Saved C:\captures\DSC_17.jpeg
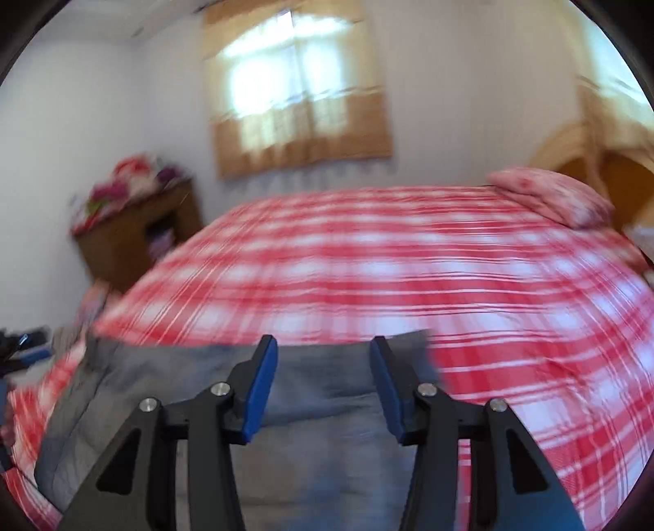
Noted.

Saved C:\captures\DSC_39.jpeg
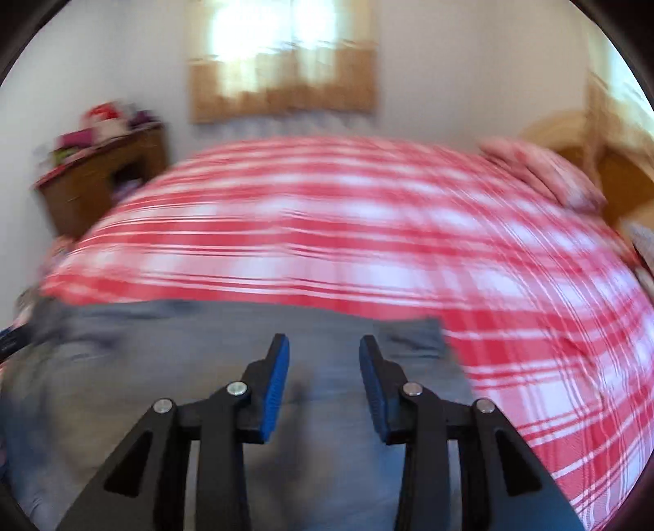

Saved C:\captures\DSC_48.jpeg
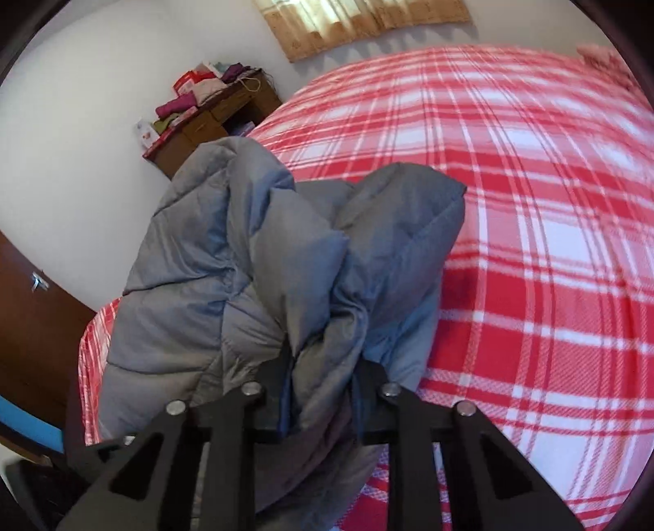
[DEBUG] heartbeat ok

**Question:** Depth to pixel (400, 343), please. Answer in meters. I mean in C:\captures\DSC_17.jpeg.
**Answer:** 0.29 m

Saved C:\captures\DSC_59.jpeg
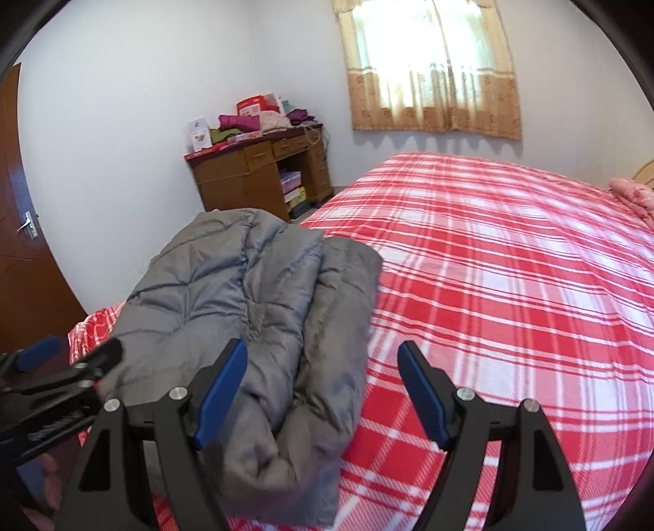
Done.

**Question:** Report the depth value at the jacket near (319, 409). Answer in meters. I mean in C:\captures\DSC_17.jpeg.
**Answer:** 0.23 m

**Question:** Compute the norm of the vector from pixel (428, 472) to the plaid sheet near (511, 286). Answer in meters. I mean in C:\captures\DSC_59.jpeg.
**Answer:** 0.27 m

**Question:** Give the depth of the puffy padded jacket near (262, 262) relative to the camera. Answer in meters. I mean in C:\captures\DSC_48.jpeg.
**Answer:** 0.11 m

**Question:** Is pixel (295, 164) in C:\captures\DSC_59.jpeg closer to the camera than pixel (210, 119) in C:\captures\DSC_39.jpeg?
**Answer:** no

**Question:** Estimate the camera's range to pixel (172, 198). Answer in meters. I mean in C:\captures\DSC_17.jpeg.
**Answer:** 1.70 m

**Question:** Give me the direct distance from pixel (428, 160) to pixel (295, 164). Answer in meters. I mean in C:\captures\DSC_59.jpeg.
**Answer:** 1.22 m

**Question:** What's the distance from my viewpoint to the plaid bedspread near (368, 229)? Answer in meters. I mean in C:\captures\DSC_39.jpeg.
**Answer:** 0.36 m

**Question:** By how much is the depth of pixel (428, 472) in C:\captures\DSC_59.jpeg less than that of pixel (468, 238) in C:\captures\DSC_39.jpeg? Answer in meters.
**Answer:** 0.21 m

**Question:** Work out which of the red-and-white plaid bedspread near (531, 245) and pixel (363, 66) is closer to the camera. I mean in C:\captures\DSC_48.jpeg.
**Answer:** the red-and-white plaid bedspread near (531, 245)

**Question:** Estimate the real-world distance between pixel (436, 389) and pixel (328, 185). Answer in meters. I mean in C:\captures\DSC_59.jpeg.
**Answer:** 2.31 m

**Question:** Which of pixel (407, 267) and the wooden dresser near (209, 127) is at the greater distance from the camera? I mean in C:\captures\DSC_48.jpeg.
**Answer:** the wooden dresser near (209, 127)

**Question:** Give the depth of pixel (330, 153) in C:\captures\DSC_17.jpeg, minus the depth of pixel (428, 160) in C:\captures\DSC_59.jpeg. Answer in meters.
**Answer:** 0.75 m

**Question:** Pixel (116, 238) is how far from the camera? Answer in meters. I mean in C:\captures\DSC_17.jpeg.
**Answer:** 1.16 m

